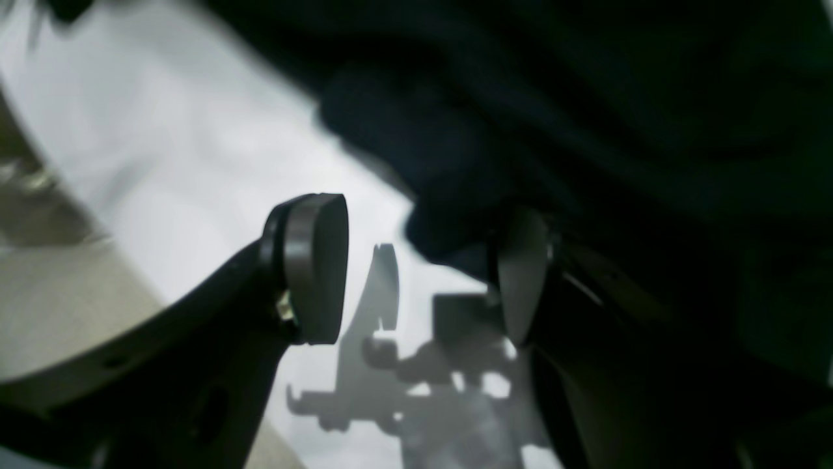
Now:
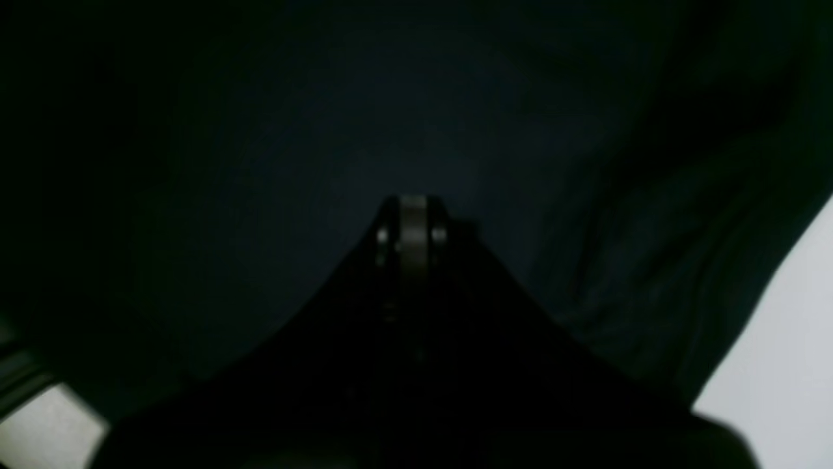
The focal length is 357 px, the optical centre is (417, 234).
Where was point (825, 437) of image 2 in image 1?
out of view
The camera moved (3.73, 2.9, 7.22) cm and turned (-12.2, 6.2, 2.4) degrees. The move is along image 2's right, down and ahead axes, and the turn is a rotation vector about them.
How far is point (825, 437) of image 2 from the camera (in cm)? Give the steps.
In image 1: out of view, so can't triangulate
Depth ≈ 18.6 cm
